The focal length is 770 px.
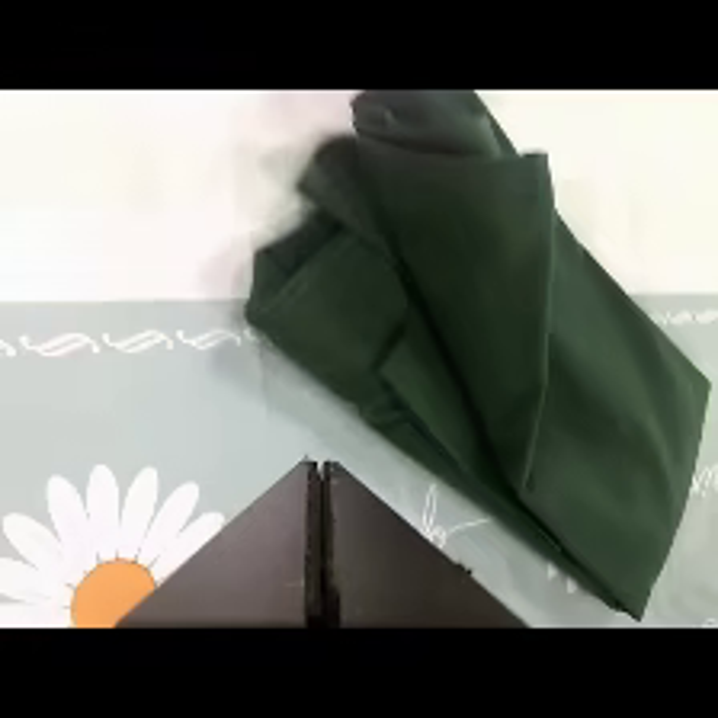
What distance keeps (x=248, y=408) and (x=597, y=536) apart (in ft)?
0.811

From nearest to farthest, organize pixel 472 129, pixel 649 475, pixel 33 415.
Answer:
pixel 33 415 < pixel 472 129 < pixel 649 475

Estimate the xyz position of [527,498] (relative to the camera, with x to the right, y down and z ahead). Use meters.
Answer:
(0.112, 0.074, 0.447)

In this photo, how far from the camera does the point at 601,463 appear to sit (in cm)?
48.7

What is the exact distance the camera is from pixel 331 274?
40.1 cm

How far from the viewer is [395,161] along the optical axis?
0.398 meters

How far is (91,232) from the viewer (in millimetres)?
339

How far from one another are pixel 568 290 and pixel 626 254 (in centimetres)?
8.8

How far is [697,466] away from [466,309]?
0.906 ft

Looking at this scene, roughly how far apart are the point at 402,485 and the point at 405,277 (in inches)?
4.51

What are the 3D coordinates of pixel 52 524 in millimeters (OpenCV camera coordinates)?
(-117, 64, 320)

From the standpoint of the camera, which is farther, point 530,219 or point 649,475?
point 649,475

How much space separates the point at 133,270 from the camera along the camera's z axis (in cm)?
34.8

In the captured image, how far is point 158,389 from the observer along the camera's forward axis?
0.350 meters

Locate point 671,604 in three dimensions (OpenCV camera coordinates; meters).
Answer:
(0.236, 0.164, 0.540)

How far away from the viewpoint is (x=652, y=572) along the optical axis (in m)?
0.511

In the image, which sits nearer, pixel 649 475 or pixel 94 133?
pixel 94 133

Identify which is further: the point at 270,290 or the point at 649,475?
the point at 649,475

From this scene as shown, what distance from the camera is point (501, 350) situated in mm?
408

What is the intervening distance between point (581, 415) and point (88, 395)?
0.981 ft

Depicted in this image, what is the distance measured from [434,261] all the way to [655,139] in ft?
0.897

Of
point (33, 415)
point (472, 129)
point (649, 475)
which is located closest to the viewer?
point (33, 415)

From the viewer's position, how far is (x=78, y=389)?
0.330 meters
